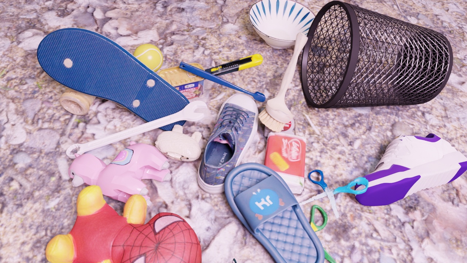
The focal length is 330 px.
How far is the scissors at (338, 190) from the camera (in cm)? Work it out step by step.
Edges: (308, 173), (366, 191)
Physical span across the line of sight ~ 10.8 cm
Apparent span = sqrt((366 - 308)**2 + (191 - 173)**2) = 61 px
Distance = focal length * physical span / apparent span = 330 * 10.8 / 61 = 58.4 cm
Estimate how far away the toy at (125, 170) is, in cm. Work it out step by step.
Edges: (70, 164), (171, 177)
Physical span across the line of sight ~ 17.7 cm
Apparent span = sqrt((171 - 70)**2 + (177 - 164)**2) = 102 px
Distance = focal length * physical span / apparent span = 330 * 17.7 / 102 = 57.3 cm
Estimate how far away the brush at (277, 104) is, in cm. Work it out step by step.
Edges: (307, 37), (265, 126)
Physical span across the line of sight ~ 21.0 cm
Apparent span = sqrt((307 - 265)**2 + (126 - 37)**2) = 98 px
Distance = focal length * physical span / apparent span = 330 * 21.0 / 98 = 70.7 cm
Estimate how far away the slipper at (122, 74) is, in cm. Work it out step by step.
Edges: (40, 42), (186, 104)
Physical span across the line of sight ~ 30.7 cm
Apparent span = sqrt((186 - 40)**2 + (104 - 42)**2) = 159 px
Distance = focal length * physical span / apparent span = 330 * 30.7 / 159 = 63.7 cm
